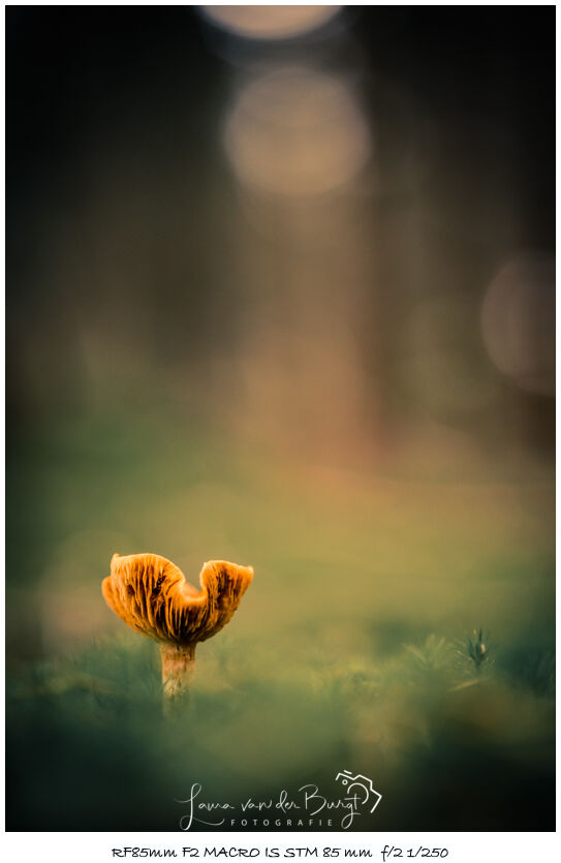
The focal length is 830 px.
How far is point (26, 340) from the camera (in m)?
0.182
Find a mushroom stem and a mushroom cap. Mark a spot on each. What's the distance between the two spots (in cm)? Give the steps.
Mushroom stem: pixel (177, 669), depth ≈ 17.5 cm
Mushroom cap: pixel (174, 596), depth ≈ 16.4 cm
Offset in the image plane ≈ 1.7 cm
Depth offset = 17.5 - 16.4 = 1.1 cm
Straight-line distance = sqrt(offset in the image plane^2 + depth offset^2) = sqrt(1.7^2 + 1.1^2) = 2.0 cm
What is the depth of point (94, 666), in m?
0.179
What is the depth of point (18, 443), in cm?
18.1
